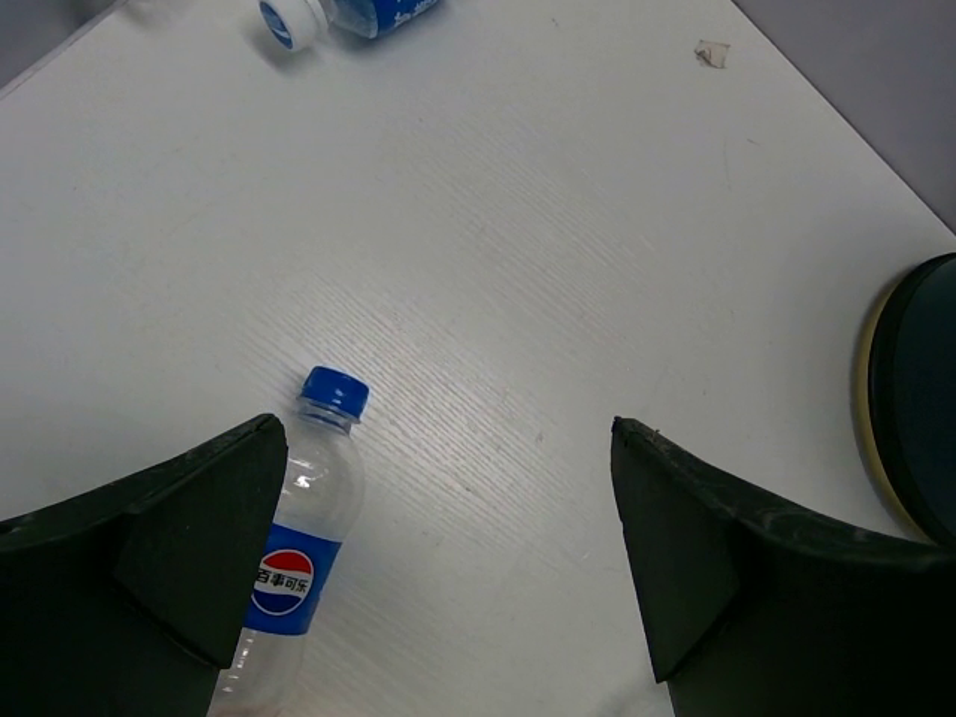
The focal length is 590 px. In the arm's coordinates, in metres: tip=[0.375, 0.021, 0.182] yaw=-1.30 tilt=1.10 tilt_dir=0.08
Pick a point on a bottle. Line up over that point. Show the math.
Bottle: at (323, 489)
Spot straight below the gripper: (358, 449)
Error right in the image ≈ -0.017 m
Error up in the image ≈ -0.018 m
Image right, in the arm's axes = (cos(yaw), sin(yaw)) = (cos(-1.30), sin(-1.30)) = (0.267, -0.964)
Image up, in the arm's axes = (-sin(yaw), cos(yaw)) = (0.964, 0.267)
Move = error right * image right + error up * image up = -0.017 * (0.267, -0.964) + (-0.018) * (0.964, 0.267) = (-0.022, 0.012) m
New position = tip + move = (0.375, 0.021) + (-0.022, 0.012) = (0.353, 0.033) m
Distance to move = sqrt((-0.022)^2 + 0.012^2) = 0.025 m
Lined up before the move (within 0.02 m)? 0.025 >= 0.02, so no
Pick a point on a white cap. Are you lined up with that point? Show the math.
White cap: at (290, 33)
Spot straight below the gripper: (358, 449)
Error right in the image ≈ -0.044 m
Error up in the image ≈ 0.208 m
Image right, in the arm's axes = (cos(yaw), sin(yaw)) = (cos(-1.30), sin(-1.30)) = (0.267, -0.964)
Image up, in the arm's axes = (-sin(yaw), cos(yaw)) = (0.964, 0.267)
Move = error right * image right + error up * image up = -0.044 * (0.267, -0.964) + 0.208 * (0.964, 0.267) = (0.189, 0.098) m
New position = tip + move = (0.375, 0.021) + (0.189, 0.098) = (0.564, 0.119) m
Distance to move = sqrt(0.189^2 + 0.098^2) = 0.213 m
Lined up (within 0.02 m)? 0.213 >= 0.02, so no
